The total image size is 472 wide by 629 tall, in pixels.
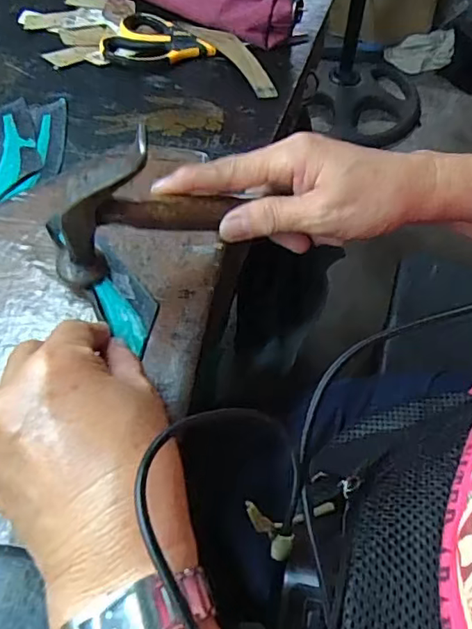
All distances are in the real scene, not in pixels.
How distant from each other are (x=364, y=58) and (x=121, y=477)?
5.745 ft

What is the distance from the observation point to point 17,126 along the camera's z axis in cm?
45.2

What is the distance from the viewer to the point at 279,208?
305 mm

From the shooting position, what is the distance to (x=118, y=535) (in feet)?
0.71

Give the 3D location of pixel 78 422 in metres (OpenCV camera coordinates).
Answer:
(-0.060, 0.039, 0.230)

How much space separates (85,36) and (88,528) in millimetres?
475

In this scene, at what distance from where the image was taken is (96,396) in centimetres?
23.6

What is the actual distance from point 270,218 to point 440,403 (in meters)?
0.18

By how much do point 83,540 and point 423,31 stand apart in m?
1.82

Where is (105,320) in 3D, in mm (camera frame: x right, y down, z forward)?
(-75, 0, 332)

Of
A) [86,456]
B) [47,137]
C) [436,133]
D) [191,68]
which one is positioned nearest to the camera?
[86,456]

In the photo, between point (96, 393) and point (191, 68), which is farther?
point (191, 68)

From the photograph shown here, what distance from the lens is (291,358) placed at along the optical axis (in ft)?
3.36

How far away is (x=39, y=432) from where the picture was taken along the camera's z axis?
0.23 metres

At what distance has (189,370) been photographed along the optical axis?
32.1cm

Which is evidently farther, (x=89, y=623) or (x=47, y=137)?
(x=47, y=137)

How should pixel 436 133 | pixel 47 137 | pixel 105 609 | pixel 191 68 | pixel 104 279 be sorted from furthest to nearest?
pixel 436 133 > pixel 191 68 > pixel 47 137 > pixel 104 279 > pixel 105 609

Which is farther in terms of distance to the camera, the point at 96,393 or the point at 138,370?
the point at 138,370

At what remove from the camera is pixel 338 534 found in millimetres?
287

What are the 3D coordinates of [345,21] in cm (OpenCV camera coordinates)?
(34.8, -93.0, 158.8)

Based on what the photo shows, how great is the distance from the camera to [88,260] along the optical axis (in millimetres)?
337

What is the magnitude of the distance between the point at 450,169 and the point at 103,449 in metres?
0.23

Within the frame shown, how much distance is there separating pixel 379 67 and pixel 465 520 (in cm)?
163.5
